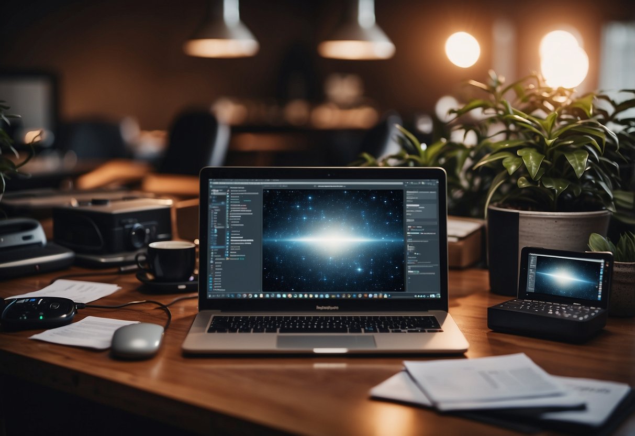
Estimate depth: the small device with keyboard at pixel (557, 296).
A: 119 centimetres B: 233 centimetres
A
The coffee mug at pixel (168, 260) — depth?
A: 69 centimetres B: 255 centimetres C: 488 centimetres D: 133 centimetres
D
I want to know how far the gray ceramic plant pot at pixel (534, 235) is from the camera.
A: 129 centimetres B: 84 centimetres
A
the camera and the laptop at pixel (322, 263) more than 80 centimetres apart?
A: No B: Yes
B
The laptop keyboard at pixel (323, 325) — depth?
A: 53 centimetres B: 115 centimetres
B
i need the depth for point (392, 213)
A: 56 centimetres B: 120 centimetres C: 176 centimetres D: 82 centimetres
B
